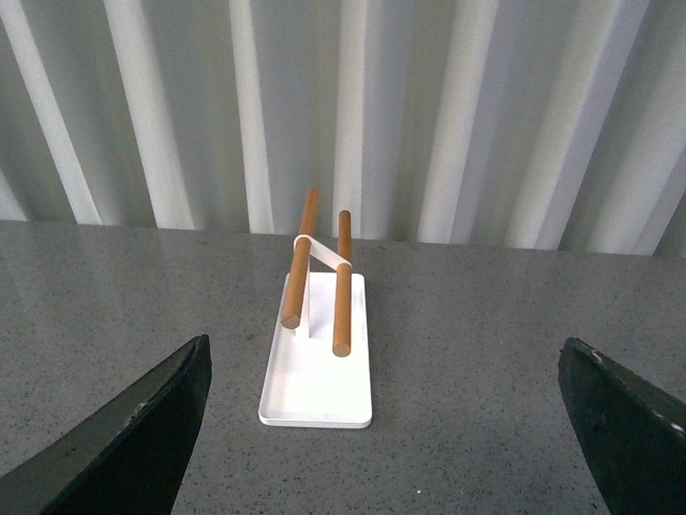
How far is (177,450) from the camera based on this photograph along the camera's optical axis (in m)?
0.083

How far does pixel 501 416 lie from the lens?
16.29 inches

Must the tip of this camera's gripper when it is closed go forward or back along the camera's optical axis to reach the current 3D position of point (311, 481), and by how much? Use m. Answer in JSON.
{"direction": "forward", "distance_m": 0.247}

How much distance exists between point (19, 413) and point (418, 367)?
1.284 feet

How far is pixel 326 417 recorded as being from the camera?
0.403 metres

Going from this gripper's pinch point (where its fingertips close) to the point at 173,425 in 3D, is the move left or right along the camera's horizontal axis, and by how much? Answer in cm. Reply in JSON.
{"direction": "left", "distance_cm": 4.1}

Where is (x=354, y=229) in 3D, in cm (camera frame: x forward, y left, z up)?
(70.7, -1.9, 5.7)

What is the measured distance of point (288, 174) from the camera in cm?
67.0

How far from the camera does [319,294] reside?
1.890 feet

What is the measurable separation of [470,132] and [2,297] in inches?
26.11

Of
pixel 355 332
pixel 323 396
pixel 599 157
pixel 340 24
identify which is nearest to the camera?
pixel 323 396

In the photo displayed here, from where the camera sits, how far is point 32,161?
701 mm

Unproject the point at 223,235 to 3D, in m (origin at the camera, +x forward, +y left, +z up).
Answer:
(0.719, 0.200, 0.047)

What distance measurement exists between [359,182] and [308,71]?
0.173 meters

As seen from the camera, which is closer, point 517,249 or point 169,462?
point 169,462

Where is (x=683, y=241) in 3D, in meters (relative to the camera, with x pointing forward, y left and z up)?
(0.721, -0.579, 0.037)

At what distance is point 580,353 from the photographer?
0.092 m

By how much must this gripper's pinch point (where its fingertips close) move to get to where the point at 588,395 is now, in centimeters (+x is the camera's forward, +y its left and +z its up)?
(-1.3, -4.2, -0.6)

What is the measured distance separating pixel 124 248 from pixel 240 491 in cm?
47.0

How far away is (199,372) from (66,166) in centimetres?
71.5

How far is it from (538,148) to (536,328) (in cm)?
28.0

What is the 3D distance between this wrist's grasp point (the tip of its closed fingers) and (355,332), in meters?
0.412

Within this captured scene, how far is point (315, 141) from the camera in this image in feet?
2.156

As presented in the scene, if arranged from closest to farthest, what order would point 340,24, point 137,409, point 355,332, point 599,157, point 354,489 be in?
1. point 137,409
2. point 354,489
3. point 355,332
4. point 340,24
5. point 599,157

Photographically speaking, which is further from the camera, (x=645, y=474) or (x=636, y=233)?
(x=636, y=233)

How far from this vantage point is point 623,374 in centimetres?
8.4

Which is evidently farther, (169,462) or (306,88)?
(306,88)
